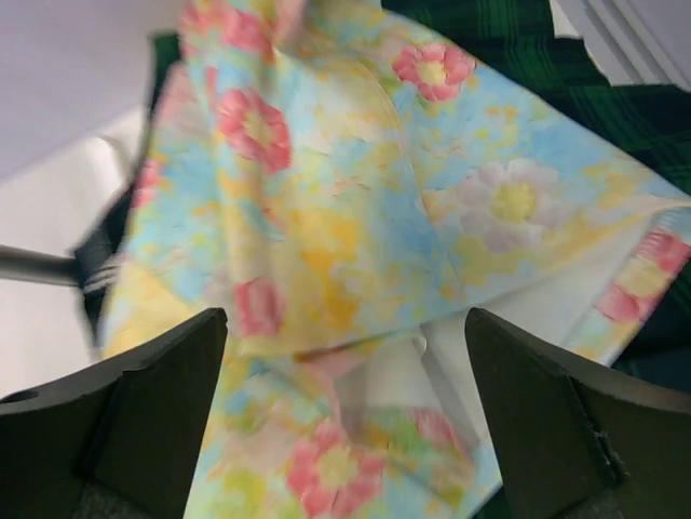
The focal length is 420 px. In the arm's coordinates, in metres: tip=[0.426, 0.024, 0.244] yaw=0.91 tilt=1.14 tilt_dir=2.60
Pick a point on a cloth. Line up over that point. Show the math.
Cloth: pixel (478, 191)
Spot straight below the gripper: (375, 333)
Gap right in the picture ≈ 0.053 m
Gap up in the picture ≈ 0.068 m
Picture right, in the arm's axes = (cos(yaw), sin(yaw)) = (cos(0.91), sin(0.91)) = (0.614, 0.790)
Picture up, in the arm's axes = (-sin(yaw), cos(yaw)) = (-0.790, 0.614)
Move = gap right × picture right + gap up × picture up = 0.053 × (0.614, 0.790) + 0.068 × (-0.790, 0.614) = (-0.021, 0.084) m
Target = tip + move = (0.426, 0.024) + (-0.021, 0.084) = (0.405, 0.108) m
Length of the move = √((-0.021)² + 0.084²) = 0.087 m
Already lined up (within 0.02 m)? 0.087 ≥ 0.02, so no
